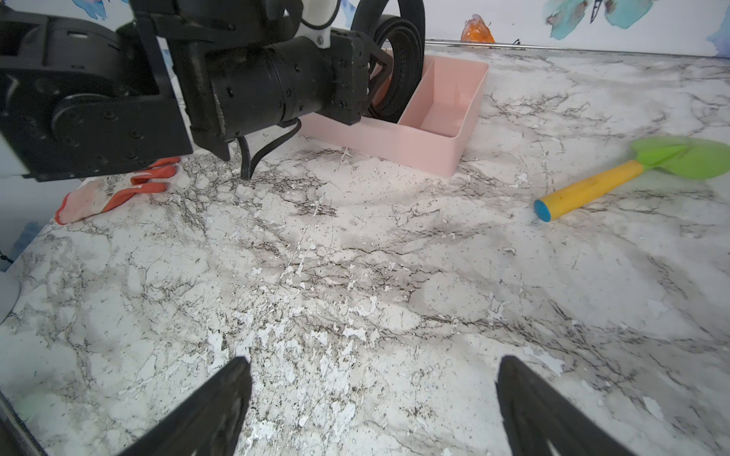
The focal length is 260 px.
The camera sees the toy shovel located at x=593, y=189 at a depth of 263 mm.
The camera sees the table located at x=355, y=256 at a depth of 318 mm.
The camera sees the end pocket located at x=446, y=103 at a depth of 361 mm.
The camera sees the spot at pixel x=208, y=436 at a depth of 78 mm.
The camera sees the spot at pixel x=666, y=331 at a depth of 225 mm.
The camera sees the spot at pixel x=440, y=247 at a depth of 299 mm.
